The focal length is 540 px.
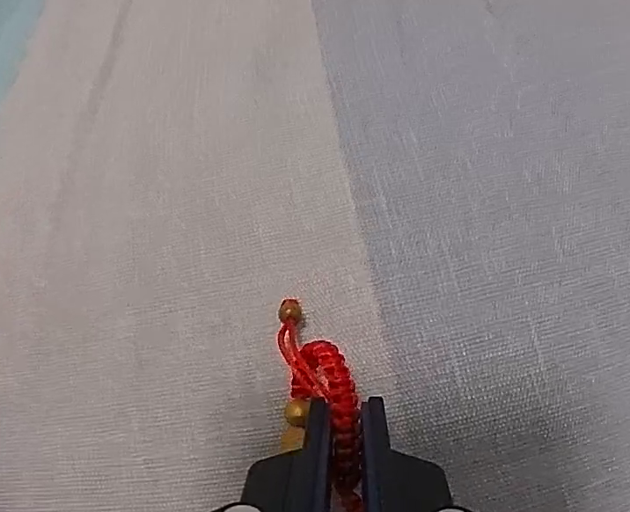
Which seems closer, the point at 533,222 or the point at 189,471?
the point at 189,471

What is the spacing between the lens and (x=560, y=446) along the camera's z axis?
0.400ft

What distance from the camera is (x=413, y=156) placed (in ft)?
0.548

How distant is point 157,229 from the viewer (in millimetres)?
166

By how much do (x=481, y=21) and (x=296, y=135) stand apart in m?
0.092

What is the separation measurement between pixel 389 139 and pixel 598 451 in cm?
11.3

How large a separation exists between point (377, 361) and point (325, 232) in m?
0.041

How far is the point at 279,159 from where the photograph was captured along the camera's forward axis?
0.172 metres

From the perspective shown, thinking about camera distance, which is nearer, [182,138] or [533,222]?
[533,222]

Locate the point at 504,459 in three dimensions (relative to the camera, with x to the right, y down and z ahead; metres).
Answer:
(0.047, 0.051, 0.123)

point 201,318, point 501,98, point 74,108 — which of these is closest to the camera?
point 201,318

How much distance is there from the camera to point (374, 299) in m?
0.146

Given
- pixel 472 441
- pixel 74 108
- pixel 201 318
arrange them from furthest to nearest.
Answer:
1. pixel 74 108
2. pixel 201 318
3. pixel 472 441

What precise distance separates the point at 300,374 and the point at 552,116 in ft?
0.396

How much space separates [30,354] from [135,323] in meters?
0.039

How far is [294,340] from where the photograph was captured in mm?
137

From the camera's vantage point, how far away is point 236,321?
148 millimetres

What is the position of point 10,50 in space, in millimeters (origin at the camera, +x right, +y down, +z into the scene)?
(-161, -109, 238)

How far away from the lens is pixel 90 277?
161 millimetres

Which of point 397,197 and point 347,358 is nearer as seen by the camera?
point 347,358

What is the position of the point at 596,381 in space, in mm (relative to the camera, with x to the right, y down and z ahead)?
(75, 33, 128)

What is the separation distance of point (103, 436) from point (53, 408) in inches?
0.78

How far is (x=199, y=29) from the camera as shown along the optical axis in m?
0.214
